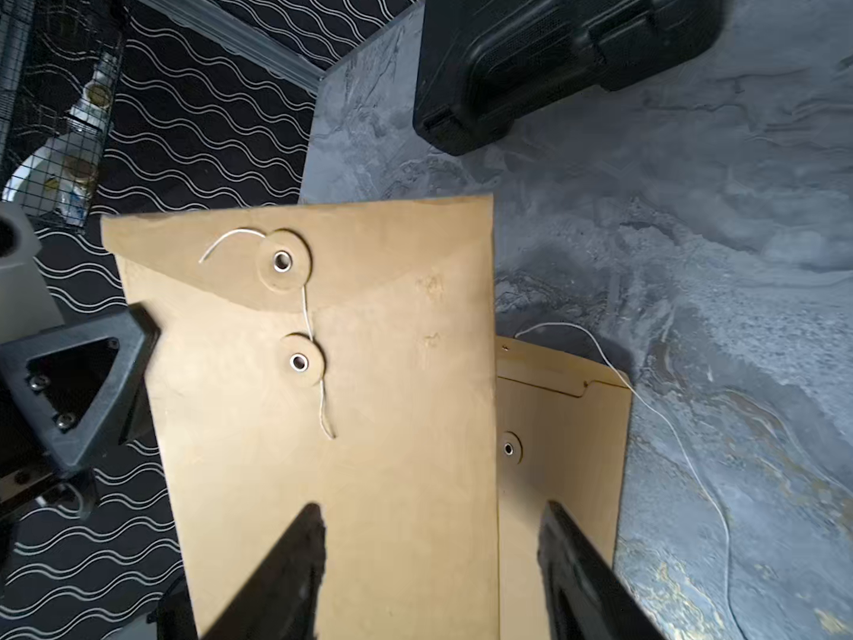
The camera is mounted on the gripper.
Say the depth of the brown paper file bag at (400,481).
1. 0.348 m
2. 0.190 m
3. 0.104 m
4. 0.057 m
2
Left/right offset of the black plastic tool case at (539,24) with respect to the end effector?
1. right: 0.075 m
2. left: 0.075 m
1
Would you say the brown paper file bag at (400,481) is left or right of the gripper?
1. left
2. right
1
Per the end effector's camera, does it need to go up or down to point at the black plastic tool case?
1. down
2. up
2
